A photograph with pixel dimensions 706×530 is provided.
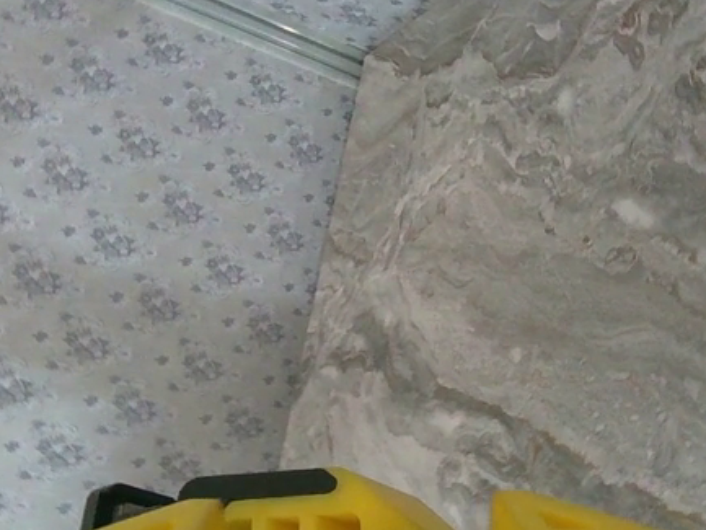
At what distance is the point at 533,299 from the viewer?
407mm

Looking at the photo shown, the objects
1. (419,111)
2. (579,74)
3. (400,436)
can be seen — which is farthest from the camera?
(419,111)

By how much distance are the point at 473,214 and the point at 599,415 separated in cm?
19.8

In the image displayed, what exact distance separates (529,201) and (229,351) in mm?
440

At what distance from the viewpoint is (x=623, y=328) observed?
0.338 metres

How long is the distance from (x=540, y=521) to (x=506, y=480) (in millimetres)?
332

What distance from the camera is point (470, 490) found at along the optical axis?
0.414m

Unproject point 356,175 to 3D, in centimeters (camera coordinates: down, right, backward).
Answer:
(-10.0, 0.4, -71.7)

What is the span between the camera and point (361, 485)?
13.9cm

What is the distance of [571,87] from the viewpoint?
0.425 m

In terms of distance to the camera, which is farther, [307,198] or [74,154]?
[307,198]

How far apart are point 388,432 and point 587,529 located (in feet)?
1.502

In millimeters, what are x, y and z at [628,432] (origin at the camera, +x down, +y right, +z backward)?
(85, 140, -319)

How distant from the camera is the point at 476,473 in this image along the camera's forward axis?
16.24 inches

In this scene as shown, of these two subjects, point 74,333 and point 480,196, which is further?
point 74,333

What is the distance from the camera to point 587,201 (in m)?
0.386

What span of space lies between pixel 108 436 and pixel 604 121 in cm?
58.4

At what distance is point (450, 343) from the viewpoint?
0.476m

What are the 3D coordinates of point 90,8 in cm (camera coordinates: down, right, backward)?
(-28.1, -28.9, -70.3)

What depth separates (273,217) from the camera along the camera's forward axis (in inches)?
30.94

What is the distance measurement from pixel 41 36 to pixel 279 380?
1.527 feet

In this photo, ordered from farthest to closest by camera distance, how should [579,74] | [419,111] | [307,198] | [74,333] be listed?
[307,198] → [74,333] → [419,111] → [579,74]
